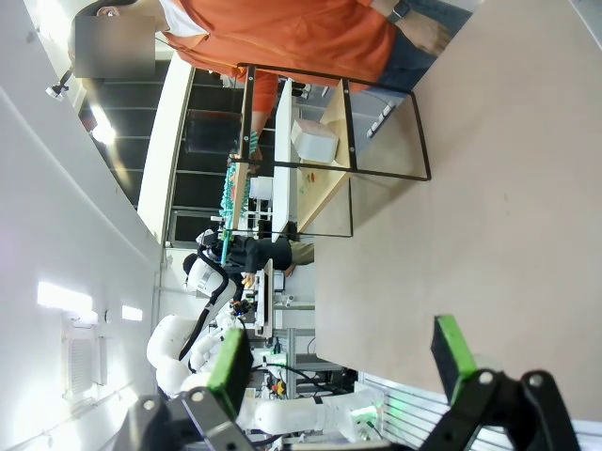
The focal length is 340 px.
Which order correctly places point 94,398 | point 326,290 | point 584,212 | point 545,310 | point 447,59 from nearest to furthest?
point 584,212 < point 545,310 < point 447,59 < point 326,290 < point 94,398

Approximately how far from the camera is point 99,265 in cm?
330.4

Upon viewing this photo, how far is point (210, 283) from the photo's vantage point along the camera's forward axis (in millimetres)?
1171

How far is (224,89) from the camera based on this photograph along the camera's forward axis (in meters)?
5.348

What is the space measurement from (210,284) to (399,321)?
28.56 inches

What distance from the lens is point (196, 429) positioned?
0.105 m

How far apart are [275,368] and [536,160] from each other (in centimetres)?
260.6

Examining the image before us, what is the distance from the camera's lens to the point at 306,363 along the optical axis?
256.1 cm

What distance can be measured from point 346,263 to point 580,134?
29.85 inches

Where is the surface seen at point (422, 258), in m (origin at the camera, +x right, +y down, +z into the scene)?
(0.230, 0.041, 0.588)

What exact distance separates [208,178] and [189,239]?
101.9 cm

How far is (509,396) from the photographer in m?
0.088

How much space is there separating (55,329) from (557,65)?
3.279 m

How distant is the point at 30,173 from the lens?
1.863 metres

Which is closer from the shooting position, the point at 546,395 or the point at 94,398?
the point at 546,395

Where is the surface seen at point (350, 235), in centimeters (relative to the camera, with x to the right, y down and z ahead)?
(15.6, -0.2, 95.6)

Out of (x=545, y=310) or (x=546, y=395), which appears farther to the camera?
(x=545, y=310)

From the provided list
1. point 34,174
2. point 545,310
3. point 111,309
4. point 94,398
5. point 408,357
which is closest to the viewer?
point 545,310

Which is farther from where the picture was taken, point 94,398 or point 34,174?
point 94,398

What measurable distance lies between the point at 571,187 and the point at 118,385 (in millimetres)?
4830

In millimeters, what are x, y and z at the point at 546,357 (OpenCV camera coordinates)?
(287, 139, 299)

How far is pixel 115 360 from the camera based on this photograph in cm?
377.7

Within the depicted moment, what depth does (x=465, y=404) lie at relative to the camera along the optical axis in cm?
8.4
